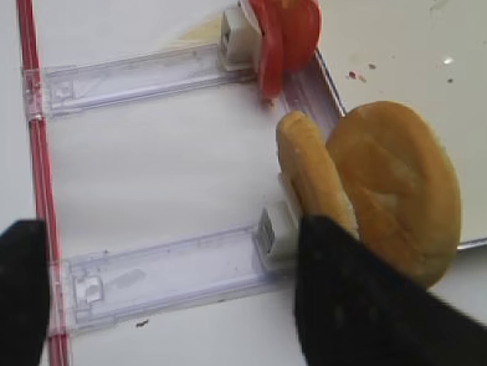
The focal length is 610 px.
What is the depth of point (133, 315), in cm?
32.4
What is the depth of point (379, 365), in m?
0.08
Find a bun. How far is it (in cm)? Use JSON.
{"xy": [395, 168], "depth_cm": 27.8}
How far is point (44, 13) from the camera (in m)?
0.44
